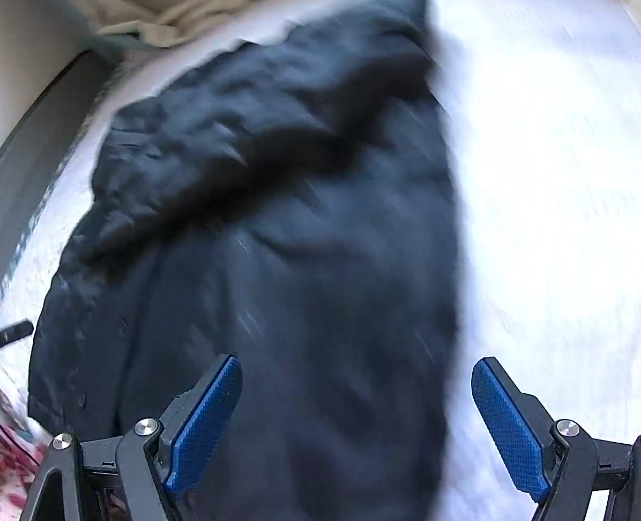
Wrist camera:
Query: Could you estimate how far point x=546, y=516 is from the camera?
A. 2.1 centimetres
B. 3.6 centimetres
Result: B
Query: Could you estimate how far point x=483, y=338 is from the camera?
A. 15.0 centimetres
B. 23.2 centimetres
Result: A
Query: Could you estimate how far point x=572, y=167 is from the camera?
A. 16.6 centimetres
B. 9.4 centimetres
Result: A
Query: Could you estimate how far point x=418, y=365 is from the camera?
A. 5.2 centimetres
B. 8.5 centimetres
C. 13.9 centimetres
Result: C
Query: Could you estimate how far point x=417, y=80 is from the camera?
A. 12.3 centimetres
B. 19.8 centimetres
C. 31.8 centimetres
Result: B
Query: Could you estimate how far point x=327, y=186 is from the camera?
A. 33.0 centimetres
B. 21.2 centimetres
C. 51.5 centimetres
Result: B
